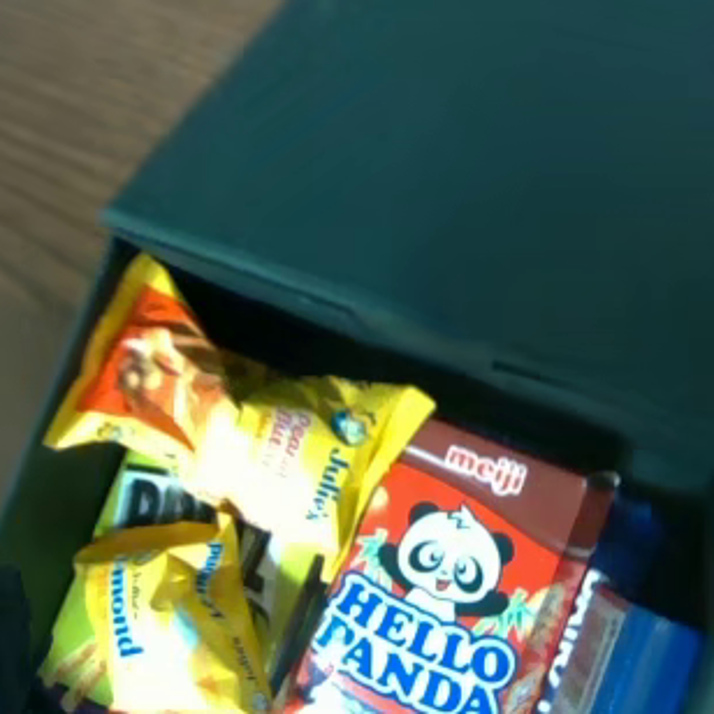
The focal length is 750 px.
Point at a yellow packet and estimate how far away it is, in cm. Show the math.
Pixel: (156, 571)
Edges: (107, 653), (250, 626)
Size in pixels = √((250 - 107)² + (653 - 626)²) = 146 px
Physical size ≈ 4.1 cm
Distance from the camera = focal length × physical size / size in pixels = 750 × 4.1 / 146 = 21.1 cm
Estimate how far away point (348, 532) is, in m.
0.22
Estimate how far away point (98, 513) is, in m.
0.26
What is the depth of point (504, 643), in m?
0.21
